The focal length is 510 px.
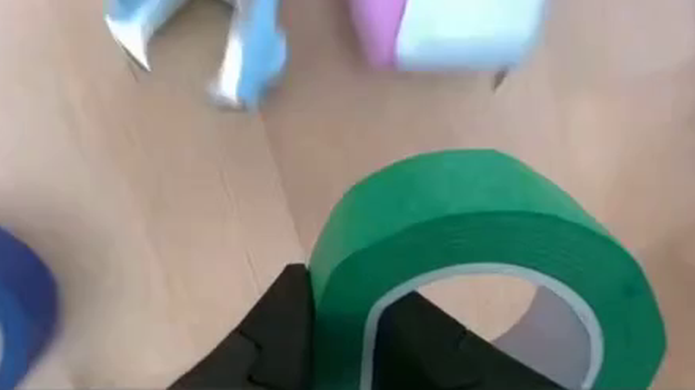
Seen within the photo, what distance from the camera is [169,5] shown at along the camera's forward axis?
13.8 cm

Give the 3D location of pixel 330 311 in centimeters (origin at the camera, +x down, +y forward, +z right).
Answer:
(1.9, 8.5, -0.3)

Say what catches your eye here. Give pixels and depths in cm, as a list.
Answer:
- green tape roll (484, 291): 19.1 cm

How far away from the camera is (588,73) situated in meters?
0.18

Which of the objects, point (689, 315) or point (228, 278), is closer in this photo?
point (228, 278)

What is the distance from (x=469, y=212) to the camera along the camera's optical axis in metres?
0.08

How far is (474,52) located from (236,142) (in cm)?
7.8

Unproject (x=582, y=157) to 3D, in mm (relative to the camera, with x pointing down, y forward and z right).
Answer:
(-13, 185, 79)

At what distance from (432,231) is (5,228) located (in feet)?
0.50

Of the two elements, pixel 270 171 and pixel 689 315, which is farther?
pixel 689 315

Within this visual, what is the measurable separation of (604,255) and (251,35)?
0.336ft

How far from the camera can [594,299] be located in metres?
0.09

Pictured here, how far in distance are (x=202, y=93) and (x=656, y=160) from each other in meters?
0.16

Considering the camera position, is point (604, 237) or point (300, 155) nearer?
point (604, 237)

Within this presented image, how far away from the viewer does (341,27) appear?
0.16 m

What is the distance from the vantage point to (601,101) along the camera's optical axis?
0.593 feet

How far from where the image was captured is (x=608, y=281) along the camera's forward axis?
0.295 feet

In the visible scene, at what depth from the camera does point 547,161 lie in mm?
183
